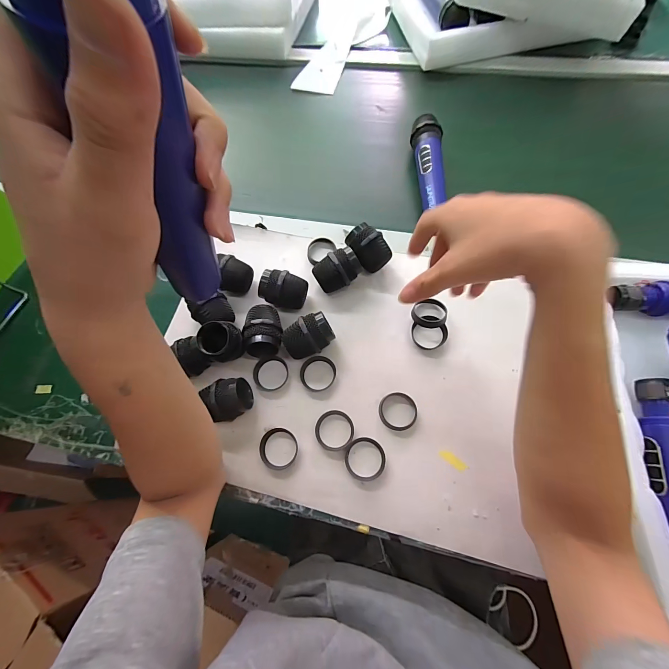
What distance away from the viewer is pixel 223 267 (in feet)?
1.250

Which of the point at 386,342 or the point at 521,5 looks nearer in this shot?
the point at 386,342

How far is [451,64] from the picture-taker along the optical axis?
1.911 ft

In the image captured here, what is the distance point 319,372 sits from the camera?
372 mm

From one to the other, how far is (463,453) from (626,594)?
0.151 m

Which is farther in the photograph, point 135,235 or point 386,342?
point 386,342

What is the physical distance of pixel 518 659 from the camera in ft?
1.121

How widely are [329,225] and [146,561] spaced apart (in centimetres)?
43.3

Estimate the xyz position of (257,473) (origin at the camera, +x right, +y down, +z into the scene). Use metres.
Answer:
(-0.086, 0.156, 0.330)

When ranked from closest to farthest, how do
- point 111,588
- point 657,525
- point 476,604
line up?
point 111,588, point 657,525, point 476,604

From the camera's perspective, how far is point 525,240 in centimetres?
17.8

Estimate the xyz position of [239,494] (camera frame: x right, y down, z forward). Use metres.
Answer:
(-0.107, 0.179, 0.328)

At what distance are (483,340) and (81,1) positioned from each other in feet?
1.298

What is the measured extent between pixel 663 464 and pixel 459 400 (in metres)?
0.176

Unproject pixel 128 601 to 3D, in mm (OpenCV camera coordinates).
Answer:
(-132, 172, 186)

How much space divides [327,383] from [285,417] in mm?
64

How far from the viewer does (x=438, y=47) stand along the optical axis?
55.7cm

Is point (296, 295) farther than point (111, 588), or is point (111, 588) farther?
point (296, 295)

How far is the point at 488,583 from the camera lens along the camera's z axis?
401 millimetres

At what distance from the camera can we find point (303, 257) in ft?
1.430

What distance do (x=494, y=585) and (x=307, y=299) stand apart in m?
0.464

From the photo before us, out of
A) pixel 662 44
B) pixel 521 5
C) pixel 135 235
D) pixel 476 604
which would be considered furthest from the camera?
pixel 662 44

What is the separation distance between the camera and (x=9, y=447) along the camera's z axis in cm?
91.1
